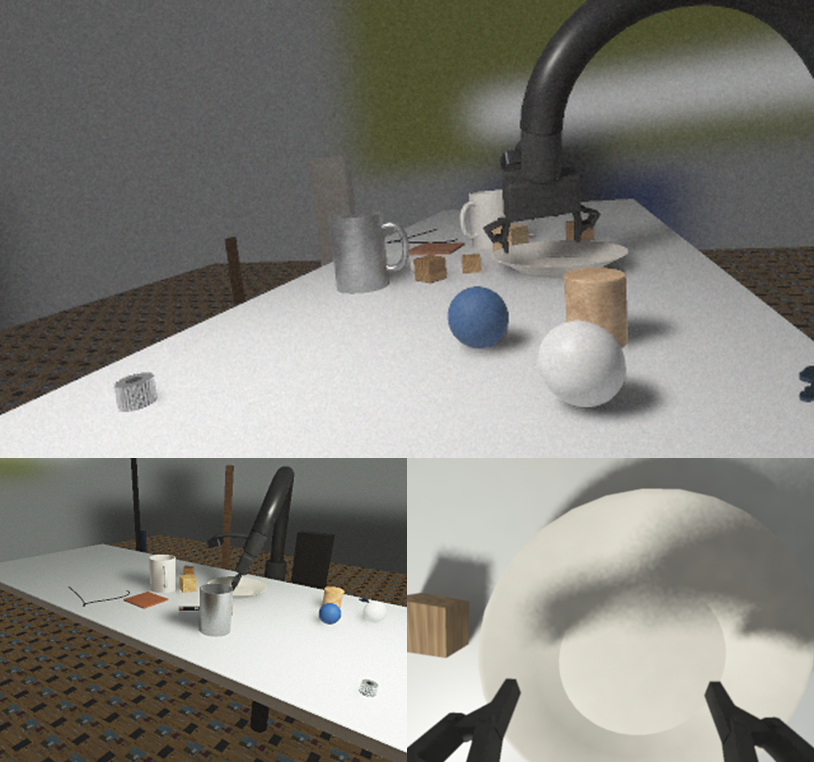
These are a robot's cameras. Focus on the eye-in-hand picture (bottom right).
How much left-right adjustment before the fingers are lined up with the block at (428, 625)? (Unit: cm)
9.8 left
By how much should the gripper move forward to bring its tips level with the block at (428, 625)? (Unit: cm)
1.7
